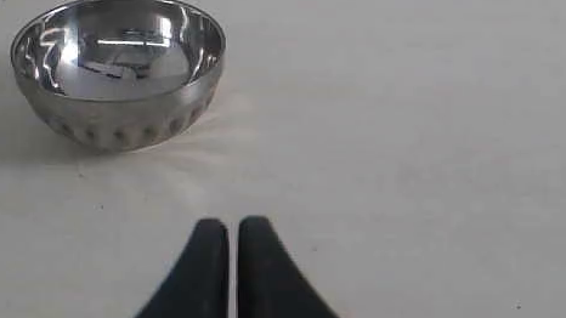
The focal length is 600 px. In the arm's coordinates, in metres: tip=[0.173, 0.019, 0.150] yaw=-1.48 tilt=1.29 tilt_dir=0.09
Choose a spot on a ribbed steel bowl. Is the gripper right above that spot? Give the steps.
Ribbed steel bowl: at (117, 71)
Going straight down, the gripper lands: below the image
Offset right in the image ≈ -0.080 m
Offset up in the image ≈ 0.283 m
Image right, in the arm's axes = (cos(yaw), sin(yaw)) = (cos(-1.48), sin(-1.48)) = (0.091, -0.996)
Image up, in the arm's axes = (-sin(yaw), cos(yaw)) = (0.996, 0.091)
Move = offset right × image right + offset up × image up = -0.080 × (0.091, -0.996) + 0.283 × (0.996, 0.091) = (0.275, 0.105) m
Goal = tip + move = (0.173, 0.019) + (0.275, 0.105) = (0.448, 0.124) m
Length of the move = √(0.275² + 0.105²) = 0.294 m
Lined up (within 0.02 m)? 0.294 ≥ 0.02, so no
